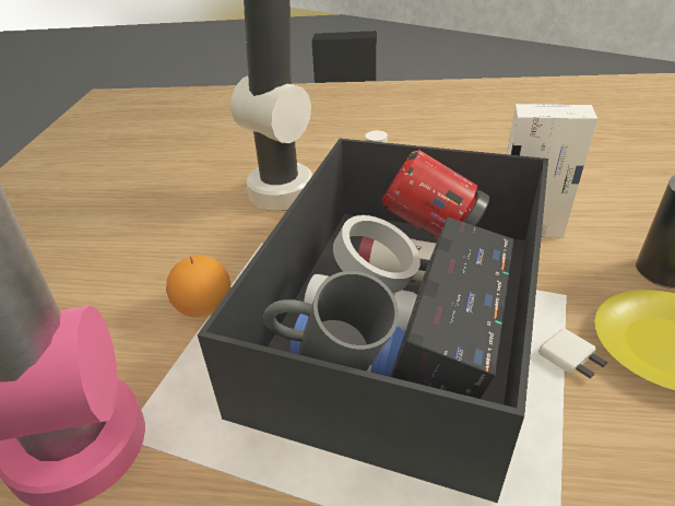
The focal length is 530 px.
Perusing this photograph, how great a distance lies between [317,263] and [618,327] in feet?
1.150

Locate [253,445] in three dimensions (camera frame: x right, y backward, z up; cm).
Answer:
(-7.9, -48.9, -18.1)

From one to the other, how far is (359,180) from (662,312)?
39.0 centimetres

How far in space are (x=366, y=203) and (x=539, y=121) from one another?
24.3 centimetres

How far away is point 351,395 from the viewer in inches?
16.51

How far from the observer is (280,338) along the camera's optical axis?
594 millimetres

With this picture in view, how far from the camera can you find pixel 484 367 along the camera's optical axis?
410 mm

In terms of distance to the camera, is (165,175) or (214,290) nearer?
(214,290)

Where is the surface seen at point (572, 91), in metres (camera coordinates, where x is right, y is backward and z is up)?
(0.468, -1.114, 0.322)

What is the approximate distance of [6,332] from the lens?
36.1cm

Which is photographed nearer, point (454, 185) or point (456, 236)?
point (456, 236)

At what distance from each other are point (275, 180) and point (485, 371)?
0.484 metres

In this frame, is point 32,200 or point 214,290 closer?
point 214,290

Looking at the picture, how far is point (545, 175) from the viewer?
62.2 cm

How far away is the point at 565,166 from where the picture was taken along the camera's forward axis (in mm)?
667

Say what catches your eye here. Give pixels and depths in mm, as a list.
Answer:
- jar (434, 195): 595 mm

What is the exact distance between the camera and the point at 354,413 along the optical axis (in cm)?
43.3

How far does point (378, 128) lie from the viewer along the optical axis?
1024 millimetres
